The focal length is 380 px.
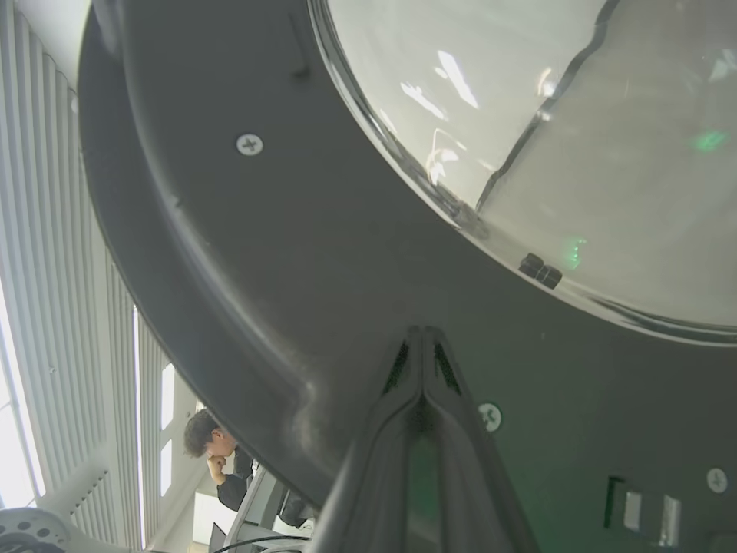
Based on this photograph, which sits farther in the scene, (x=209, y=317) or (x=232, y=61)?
(x=232, y=61)

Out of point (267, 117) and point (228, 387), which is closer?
point (228, 387)

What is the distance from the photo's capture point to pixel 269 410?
0.347 ft

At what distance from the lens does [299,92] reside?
0.14 meters

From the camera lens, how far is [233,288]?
0.381 feet

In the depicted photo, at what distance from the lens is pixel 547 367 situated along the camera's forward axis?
4.74 inches

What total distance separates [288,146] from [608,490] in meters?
0.15

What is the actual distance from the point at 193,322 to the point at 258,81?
0.288 ft

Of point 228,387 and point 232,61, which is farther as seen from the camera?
point 232,61

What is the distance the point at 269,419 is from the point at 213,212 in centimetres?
6.4

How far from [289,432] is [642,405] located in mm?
113

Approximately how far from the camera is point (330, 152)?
13.8 cm

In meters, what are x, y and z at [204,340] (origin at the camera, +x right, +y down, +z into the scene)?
(-0.044, 0.017, 0.109)

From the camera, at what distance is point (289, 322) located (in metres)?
0.12

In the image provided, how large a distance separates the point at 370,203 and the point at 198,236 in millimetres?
55

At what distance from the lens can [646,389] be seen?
4.74 inches

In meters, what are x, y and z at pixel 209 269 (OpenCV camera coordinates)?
(-0.046, -0.002, 0.118)

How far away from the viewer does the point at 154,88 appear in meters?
0.13

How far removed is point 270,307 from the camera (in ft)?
0.38

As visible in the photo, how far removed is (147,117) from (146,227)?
0.04m

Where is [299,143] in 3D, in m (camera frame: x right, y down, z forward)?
(-0.023, -0.046, 0.135)
